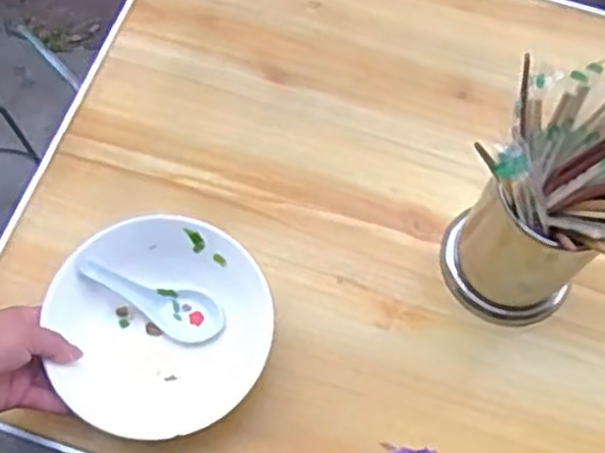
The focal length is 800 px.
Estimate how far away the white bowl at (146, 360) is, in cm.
64.1
